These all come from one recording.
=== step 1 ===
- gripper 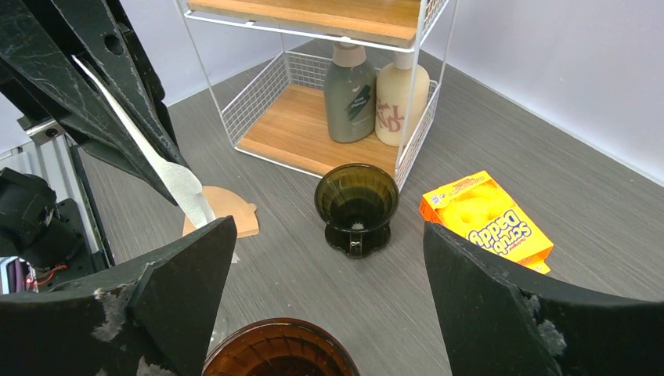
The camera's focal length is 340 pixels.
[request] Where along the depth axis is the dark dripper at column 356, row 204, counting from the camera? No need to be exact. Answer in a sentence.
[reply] The distance between the lens and the dark dripper at column 356, row 204 is 484 mm.
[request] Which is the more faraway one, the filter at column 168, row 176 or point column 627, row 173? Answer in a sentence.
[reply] For the filter at column 168, row 176 versus point column 627, row 173, the deeper object is point column 627, row 173.
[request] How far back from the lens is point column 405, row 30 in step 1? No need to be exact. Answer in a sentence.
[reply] The camera's distance to point column 405, row 30 in step 1 comes out to 327 mm.
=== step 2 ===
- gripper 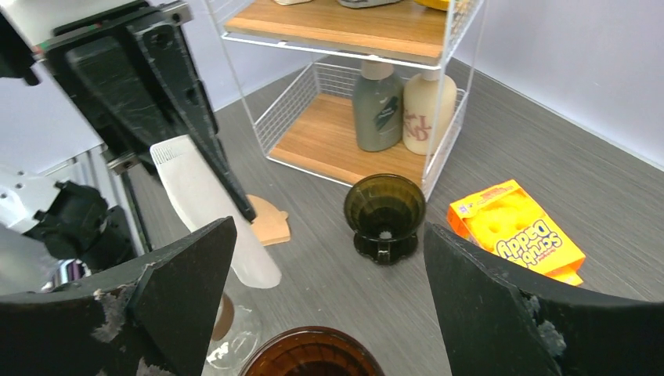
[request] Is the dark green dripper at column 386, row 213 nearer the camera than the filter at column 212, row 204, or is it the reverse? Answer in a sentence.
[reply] Comparing the dark green dripper at column 386, row 213 with the filter at column 212, row 204, the nearer to the camera is the filter.
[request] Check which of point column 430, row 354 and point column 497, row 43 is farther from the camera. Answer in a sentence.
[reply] Depth comparison of point column 430, row 354 and point column 497, row 43: the farther is point column 497, row 43.
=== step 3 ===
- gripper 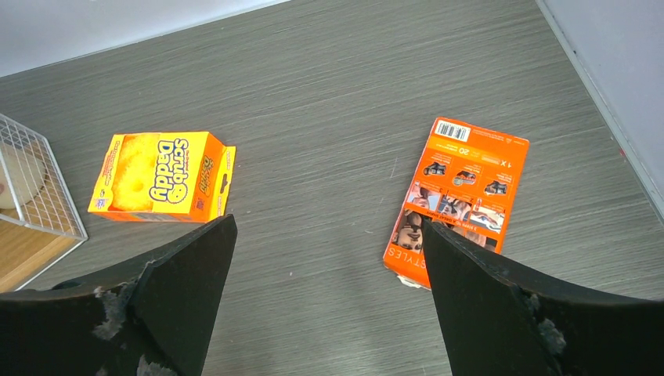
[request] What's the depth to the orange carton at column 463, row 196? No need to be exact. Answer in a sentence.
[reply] The camera's distance to the orange carton at column 463, row 196 comes out to 344 mm.
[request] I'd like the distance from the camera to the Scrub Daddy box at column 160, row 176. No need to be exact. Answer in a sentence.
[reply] The distance from the camera to the Scrub Daddy box at column 160, row 176 is 392 mm.
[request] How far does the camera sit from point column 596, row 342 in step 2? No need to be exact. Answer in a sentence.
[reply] Point column 596, row 342 in step 2 appears at a camera distance of 54 mm.
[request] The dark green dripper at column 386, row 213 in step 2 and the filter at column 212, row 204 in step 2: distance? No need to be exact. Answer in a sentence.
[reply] Going straight from the dark green dripper at column 386, row 213 in step 2 to the filter at column 212, row 204 in step 2 covers 338 mm.
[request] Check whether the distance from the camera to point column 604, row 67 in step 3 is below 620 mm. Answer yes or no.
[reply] yes
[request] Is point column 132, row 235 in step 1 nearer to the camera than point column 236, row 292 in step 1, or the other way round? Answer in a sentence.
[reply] Between point column 236, row 292 in step 1 and point column 132, row 235 in step 1, the lens is nearest to point column 236, row 292 in step 1.
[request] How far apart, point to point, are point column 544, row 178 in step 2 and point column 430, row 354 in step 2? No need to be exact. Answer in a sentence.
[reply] The segment joining point column 544, row 178 in step 2 and point column 430, row 354 in step 2 has a length of 326 mm.
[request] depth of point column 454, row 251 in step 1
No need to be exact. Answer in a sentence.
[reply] The photo places point column 454, row 251 in step 1 at a depth of 111 mm.
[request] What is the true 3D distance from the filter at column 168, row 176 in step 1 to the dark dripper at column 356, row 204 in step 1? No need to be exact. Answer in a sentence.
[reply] The dark dripper at column 356, row 204 in step 1 lies at a distance from the filter at column 168, row 176 in step 1 of about 340 mm.
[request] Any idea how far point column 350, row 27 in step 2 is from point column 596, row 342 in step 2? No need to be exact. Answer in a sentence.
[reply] Point column 350, row 27 in step 2 and point column 596, row 342 in step 2 are 396 mm apart.
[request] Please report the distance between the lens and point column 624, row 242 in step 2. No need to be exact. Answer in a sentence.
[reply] The depth of point column 624, row 242 in step 2 is 445 mm.
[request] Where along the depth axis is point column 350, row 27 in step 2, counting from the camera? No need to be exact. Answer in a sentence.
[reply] Measured from the camera, point column 350, row 27 in step 2 is 389 mm away.
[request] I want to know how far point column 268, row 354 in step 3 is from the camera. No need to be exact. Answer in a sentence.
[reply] The camera sees point column 268, row 354 in step 3 at a depth of 343 mm.
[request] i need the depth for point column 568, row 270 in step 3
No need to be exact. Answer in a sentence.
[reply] By my estimate, point column 568, row 270 in step 3 is 327 mm from the camera.
